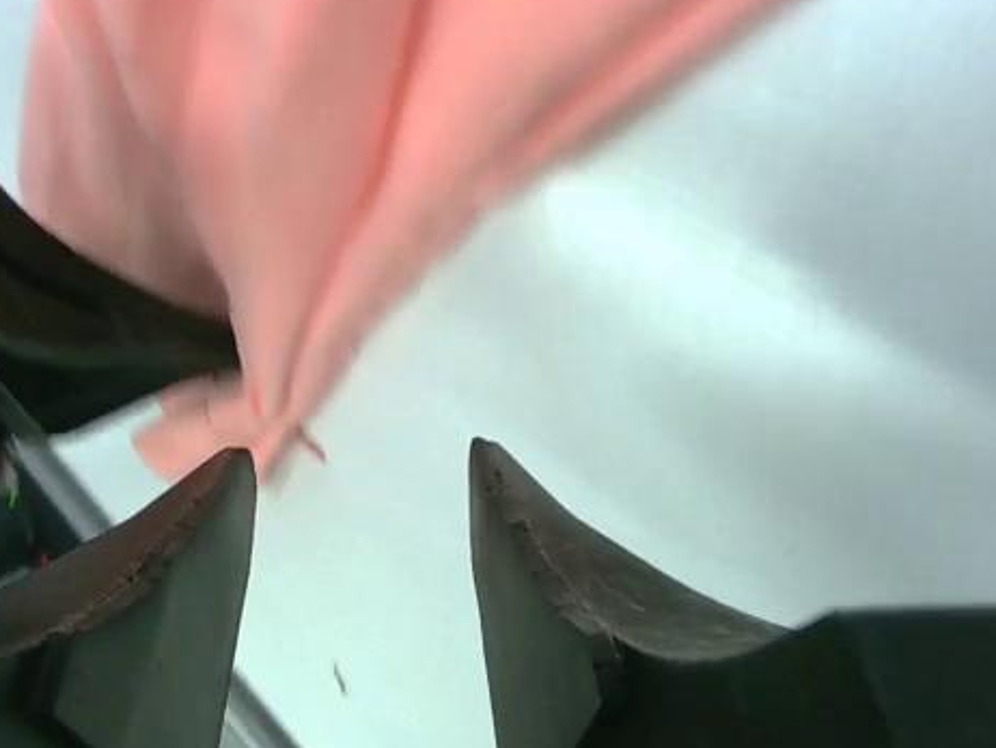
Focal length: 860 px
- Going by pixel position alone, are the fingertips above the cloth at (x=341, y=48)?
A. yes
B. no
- B.
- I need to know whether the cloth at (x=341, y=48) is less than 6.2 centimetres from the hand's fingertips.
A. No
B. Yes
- A.
